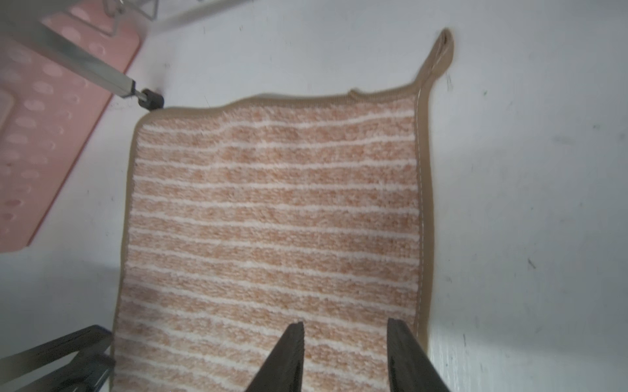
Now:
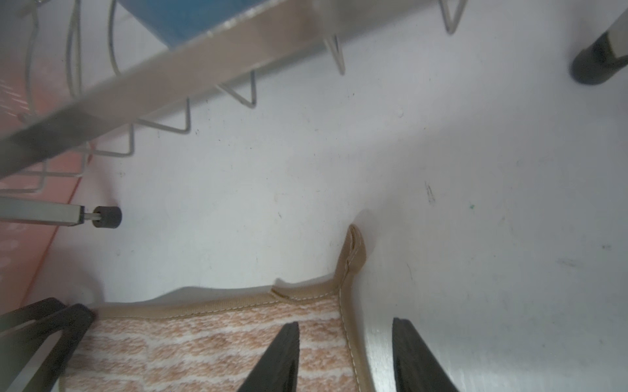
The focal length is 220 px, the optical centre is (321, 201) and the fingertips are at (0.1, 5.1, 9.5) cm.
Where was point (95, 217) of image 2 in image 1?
[142, 97]
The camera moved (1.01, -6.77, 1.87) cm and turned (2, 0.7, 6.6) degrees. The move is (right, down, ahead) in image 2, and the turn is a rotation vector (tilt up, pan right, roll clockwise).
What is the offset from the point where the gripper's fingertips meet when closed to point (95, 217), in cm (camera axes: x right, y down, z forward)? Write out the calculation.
Same point in image 1: (142, 97)
Lens distortion: small, but non-square pixels can throw off triangulation
Depth ≈ 15.8 cm
Right of the camera = (x − centre x) × depth / focal length = (95 − 321) × 15.8 / 220 = -16.2 cm
Down from the camera = (y − centre y) × depth / focal length = (217 − 201) × 15.8 / 220 = 1.1 cm
Offset = (right, down, depth) − fingertips = (-16.2, 1.1, 15.8) − (0.1, 5.1, 9.5) = (-16.3, -4.0, 6.3) cm
If I closed now, would that point be between the fingertips? no
